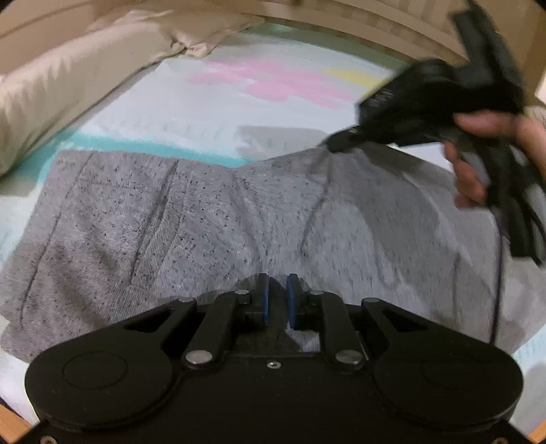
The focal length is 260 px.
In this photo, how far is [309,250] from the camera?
7.01 inches

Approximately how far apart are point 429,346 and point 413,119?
16.8cm

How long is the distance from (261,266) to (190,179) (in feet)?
0.296

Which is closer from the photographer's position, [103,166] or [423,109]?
[423,109]

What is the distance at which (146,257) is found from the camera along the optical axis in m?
0.155

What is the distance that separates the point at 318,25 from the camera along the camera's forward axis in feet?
3.160

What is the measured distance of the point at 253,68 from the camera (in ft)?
1.676

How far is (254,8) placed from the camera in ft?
2.965

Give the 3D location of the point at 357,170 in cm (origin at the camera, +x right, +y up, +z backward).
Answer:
(7.6, 5.0, -22.8)

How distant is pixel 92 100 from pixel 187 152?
227 millimetres

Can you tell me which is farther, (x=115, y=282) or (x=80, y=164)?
(x=80, y=164)

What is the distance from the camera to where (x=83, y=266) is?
14.0cm

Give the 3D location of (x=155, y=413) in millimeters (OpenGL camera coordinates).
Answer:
(-26, -40, -39)

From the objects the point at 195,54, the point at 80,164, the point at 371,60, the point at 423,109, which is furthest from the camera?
the point at 371,60

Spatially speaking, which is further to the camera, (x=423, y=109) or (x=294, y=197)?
(x=294, y=197)

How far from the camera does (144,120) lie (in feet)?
0.996

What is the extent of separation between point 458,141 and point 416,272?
0.111 metres

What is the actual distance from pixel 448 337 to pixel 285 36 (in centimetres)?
113.1

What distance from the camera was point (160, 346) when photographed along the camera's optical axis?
61mm

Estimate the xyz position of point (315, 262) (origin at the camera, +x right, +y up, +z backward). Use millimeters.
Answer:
(27, -26, -174)

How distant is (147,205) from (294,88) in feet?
1.325

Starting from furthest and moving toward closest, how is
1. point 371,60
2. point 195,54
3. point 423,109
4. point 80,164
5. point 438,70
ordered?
point 371,60, point 195,54, point 80,164, point 423,109, point 438,70

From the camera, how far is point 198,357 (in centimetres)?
5.8
